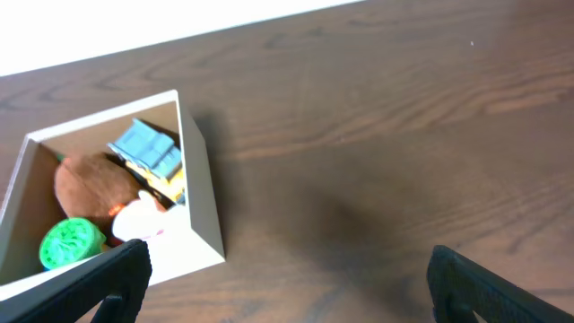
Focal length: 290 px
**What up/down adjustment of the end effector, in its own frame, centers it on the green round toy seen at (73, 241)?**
4.6 inches down

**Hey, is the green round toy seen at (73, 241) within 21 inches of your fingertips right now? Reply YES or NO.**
YES

